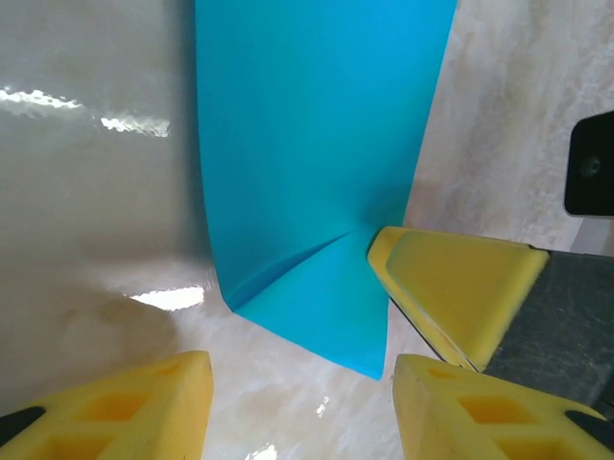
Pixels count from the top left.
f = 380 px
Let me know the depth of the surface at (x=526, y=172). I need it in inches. approx. 10.3 inches
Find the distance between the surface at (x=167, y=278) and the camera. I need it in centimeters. approx. 8.8 centimeters
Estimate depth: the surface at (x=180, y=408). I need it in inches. approx. 2.9 inches
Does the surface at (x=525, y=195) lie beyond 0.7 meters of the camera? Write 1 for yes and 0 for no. 0
